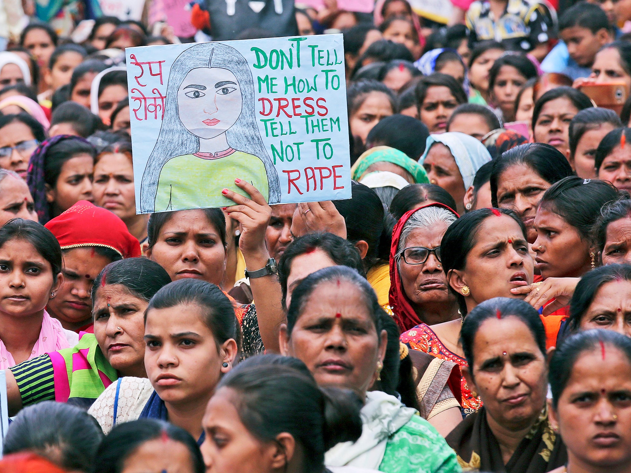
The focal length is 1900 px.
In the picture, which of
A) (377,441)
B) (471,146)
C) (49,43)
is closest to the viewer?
(377,441)

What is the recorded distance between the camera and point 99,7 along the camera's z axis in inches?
951

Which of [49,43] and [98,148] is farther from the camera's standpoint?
[49,43]

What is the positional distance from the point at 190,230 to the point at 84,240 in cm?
62

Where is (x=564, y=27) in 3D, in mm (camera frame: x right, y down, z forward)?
(2366, -1986, 17981)

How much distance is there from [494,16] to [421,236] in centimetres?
1117

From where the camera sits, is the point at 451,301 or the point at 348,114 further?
the point at 348,114

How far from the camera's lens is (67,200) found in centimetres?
1229

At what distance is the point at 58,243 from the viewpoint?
9.24 metres

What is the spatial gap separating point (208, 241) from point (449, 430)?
262cm

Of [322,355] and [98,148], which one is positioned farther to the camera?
[98,148]

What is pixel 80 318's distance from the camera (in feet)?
31.8

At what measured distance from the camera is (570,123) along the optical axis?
13.0 meters

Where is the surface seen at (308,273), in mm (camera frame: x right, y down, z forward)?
(-26, 148, 7539)

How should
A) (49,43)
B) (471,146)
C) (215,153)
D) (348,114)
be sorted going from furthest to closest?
1. (49,43)
2. (348,114)
3. (471,146)
4. (215,153)

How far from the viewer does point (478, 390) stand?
684 cm

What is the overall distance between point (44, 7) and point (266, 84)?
16.2m

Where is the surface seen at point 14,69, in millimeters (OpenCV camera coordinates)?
(-3060, -1697, 19285)

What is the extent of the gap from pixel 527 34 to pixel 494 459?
44.5ft

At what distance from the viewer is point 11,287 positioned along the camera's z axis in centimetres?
864

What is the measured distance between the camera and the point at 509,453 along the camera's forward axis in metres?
6.67

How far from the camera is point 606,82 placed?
51.6ft

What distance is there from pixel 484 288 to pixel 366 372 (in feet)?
6.53
